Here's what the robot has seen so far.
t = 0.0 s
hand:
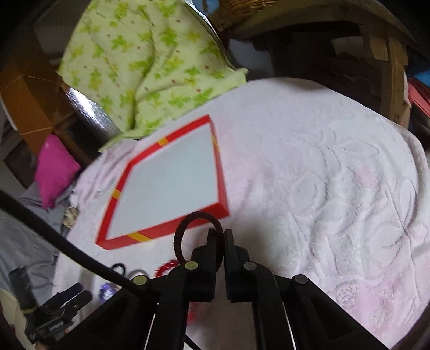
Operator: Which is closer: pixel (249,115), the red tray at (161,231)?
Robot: red tray at (161,231)
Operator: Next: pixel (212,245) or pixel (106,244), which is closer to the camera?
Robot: pixel (212,245)
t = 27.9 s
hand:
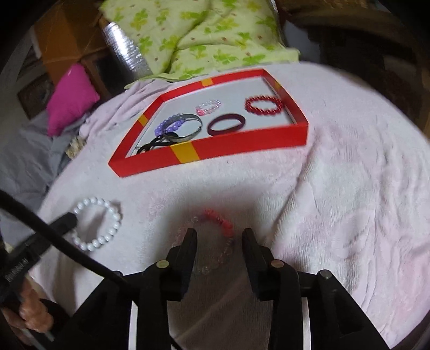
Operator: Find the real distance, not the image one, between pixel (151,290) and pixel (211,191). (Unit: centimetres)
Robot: 11.2
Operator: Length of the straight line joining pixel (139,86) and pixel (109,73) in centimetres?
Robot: 57.1
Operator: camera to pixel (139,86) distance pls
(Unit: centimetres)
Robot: 48.0
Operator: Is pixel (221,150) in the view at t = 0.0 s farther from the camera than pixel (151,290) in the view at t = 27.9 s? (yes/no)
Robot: Yes.
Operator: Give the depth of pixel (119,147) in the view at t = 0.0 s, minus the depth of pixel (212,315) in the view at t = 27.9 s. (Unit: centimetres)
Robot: 49.9
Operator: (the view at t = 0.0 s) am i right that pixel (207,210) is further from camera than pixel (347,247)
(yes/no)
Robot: Yes.
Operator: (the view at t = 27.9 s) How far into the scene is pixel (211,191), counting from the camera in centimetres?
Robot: 15.9
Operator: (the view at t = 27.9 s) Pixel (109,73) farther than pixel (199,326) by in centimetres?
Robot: 59.2
